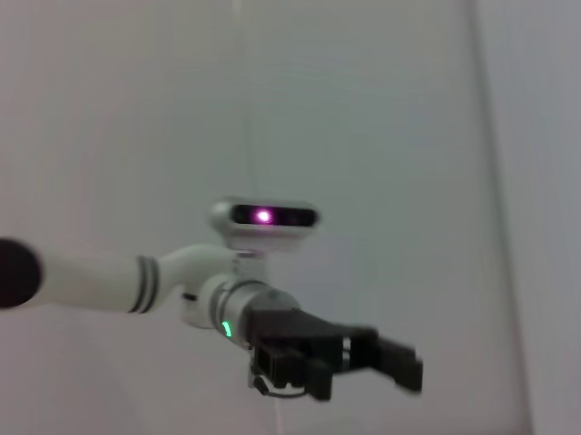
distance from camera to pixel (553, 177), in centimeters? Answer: It's about 69.4 centimeters away.
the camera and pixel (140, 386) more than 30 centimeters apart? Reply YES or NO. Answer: YES
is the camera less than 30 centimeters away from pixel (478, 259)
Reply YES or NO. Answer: NO
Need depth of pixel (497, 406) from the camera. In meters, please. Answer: It's 0.754 meters away.
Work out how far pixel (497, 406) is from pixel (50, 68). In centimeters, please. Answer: About 73.7 centimeters.
